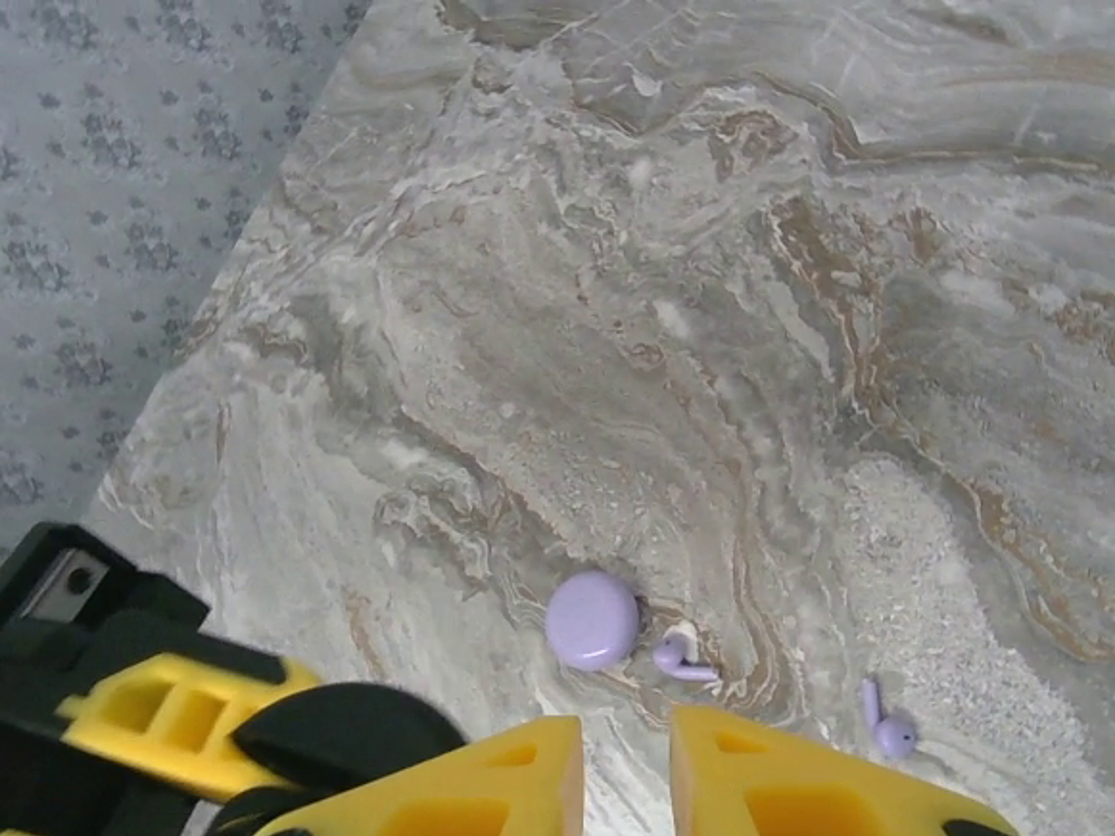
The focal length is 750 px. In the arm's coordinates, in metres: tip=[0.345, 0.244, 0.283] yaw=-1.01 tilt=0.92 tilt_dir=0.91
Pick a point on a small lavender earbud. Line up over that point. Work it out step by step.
Small lavender earbud: at (893, 733)
Where the gripper would land: (882, 763)
Offset right in the image ≈ 0.007 m
Offset up in the image ≈ 0.012 m
Image right, in the arm's axes = (cos(yaw), sin(yaw)) = (cos(-1.01), sin(-1.01)) = (0.532, -0.847)
Image up, in the arm's axes = (-sin(yaw), cos(yaw)) = (0.847, 0.532)
Move = offset right × image right + offset up × image up = 0.007 × (0.532, -0.847) + 0.012 × (0.847, 0.532) = (0.014, 0.000) m
New position = tip + move = (0.345, 0.244) + (0.014, 0.000) = (0.359, 0.244) m
Length of the move = √(0.014² + 0.000²) = 0.014 m
Already lined up (within 0.02 m)? 0.014 < 0.02, so yes
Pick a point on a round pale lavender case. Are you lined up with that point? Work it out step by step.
Round pale lavender case: at (590, 612)
Where the gripper would land: (882, 763)
Offset right in the image ≈ -0.127 m
Offset up in the image ≈ 0.073 m
Image right, in the arm's axes = (cos(yaw), sin(yaw)) = (cos(-1.01), sin(-1.01)) = (0.532, -0.847)
Image up, in the arm's axes = (-sin(yaw), cos(yaw)) = (0.847, 0.532)
Move = offset right × image right + offset up × image up = -0.127 × (0.532, -0.847) + 0.073 × (0.847, 0.532) = (-0.006, 0.146) m
New position = tip + move = (0.345, 0.244) + (-0.006, 0.146) = (0.339, 0.390) m
Length of the move = √((-0.006)² + 0.146²) = 0.146 m
Lined up (within 0.02 m)? 0.146 ≥ 0.02, so no
